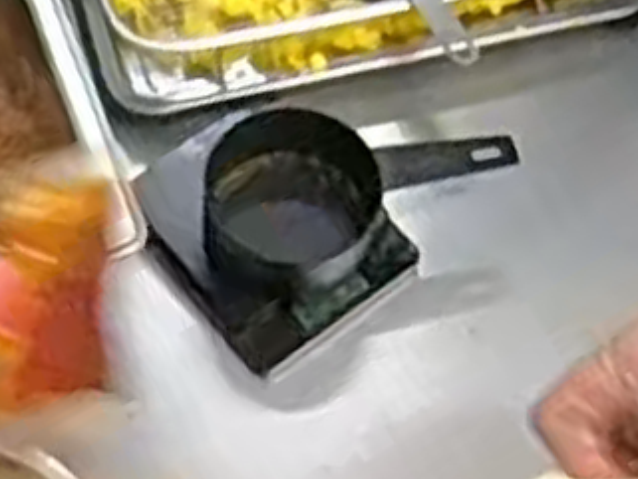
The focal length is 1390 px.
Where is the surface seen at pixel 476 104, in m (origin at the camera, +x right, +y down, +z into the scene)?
(0.086, -0.075, 0.764)

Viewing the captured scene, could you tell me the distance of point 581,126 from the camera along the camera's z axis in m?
0.777

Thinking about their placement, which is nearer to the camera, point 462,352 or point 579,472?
point 579,472

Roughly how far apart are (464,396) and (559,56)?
0.203 metres

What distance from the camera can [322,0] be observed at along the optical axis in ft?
2.538

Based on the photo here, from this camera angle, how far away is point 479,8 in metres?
0.767

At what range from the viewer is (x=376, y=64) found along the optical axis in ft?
2.506

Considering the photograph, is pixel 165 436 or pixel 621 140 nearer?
pixel 165 436

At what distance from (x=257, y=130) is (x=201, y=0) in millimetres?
113

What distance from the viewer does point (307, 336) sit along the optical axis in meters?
0.704

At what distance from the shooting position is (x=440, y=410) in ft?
2.327

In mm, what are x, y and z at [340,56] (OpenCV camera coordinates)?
(12, -99, 747)

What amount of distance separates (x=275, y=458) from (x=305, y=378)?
4.2 centimetres

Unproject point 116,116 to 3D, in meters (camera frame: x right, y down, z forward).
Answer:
(-0.109, -0.066, 0.739)

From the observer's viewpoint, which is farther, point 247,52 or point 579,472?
point 247,52

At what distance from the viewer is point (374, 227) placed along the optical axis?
696 millimetres

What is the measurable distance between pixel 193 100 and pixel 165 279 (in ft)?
0.372

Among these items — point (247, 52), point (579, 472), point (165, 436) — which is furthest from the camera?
point (247, 52)

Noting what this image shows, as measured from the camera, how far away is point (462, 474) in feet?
2.316

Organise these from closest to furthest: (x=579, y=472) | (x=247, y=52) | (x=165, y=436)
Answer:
1. (x=579, y=472)
2. (x=165, y=436)
3. (x=247, y=52)

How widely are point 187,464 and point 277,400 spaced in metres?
0.054

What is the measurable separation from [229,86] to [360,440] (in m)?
0.206

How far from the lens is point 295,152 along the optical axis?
701mm
